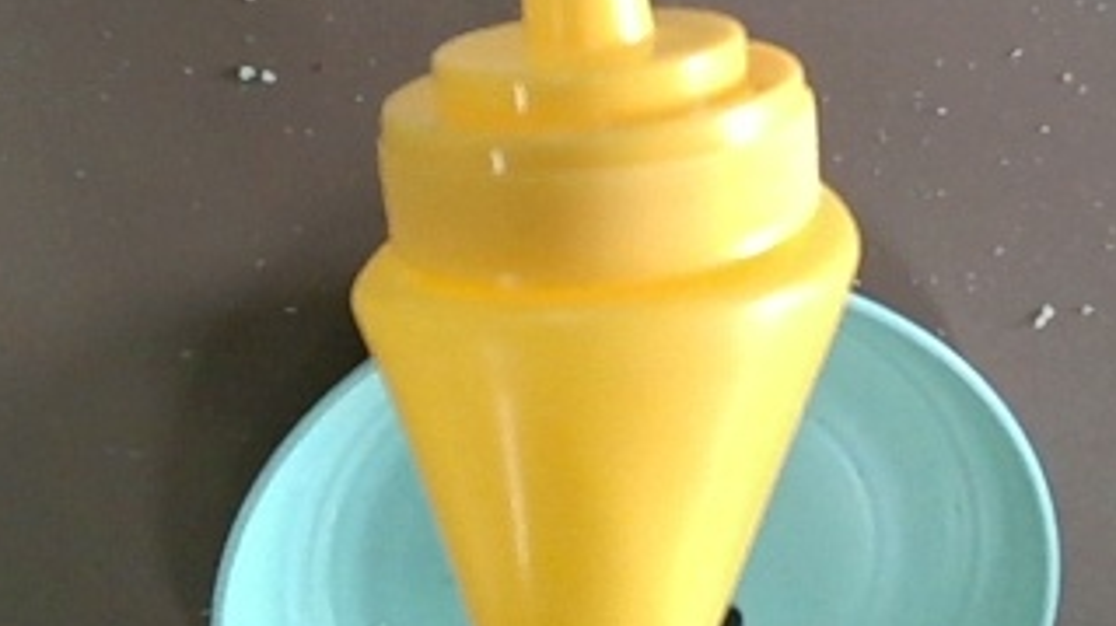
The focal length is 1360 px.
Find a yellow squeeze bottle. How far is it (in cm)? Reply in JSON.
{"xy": [599, 295], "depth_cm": 10.8}
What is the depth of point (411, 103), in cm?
11.8
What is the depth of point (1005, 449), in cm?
31.5
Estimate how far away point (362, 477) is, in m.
0.305
